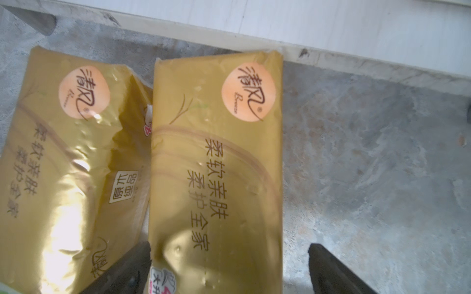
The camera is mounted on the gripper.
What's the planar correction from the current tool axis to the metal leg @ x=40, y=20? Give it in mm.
225 mm left and 135 mm up.
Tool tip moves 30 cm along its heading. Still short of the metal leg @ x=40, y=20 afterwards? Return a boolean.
False
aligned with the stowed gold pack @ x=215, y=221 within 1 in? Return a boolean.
True
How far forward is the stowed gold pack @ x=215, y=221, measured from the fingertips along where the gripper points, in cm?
Approx. 0.8 cm.
